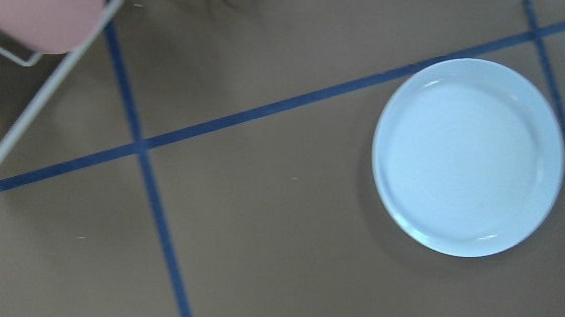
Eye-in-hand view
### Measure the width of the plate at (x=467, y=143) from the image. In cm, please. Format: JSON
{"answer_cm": 18.8}

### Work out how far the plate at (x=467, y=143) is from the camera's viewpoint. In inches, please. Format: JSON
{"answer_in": 17.2}

